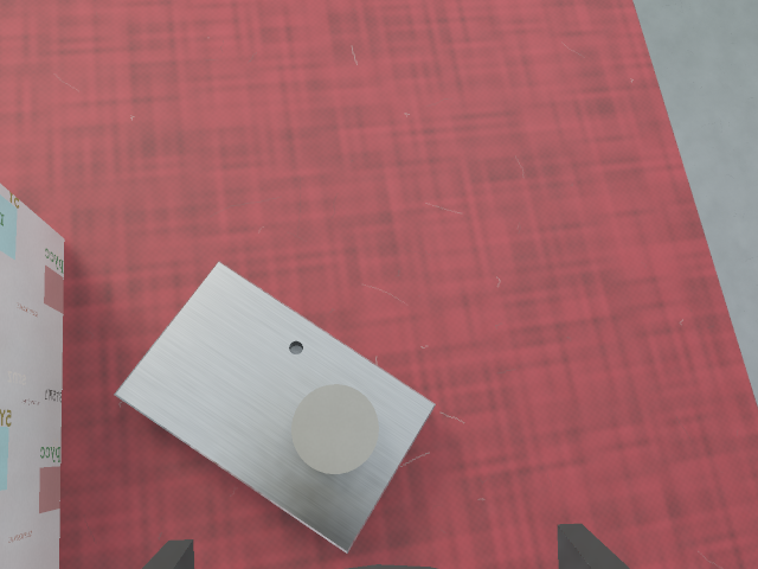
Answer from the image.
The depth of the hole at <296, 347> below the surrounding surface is 0.8 cm.
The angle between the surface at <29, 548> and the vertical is 0°.
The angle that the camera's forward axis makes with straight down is 17°.
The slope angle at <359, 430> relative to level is 0°.
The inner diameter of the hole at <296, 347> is 0.4 cm.
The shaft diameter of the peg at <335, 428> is 2.5 cm.
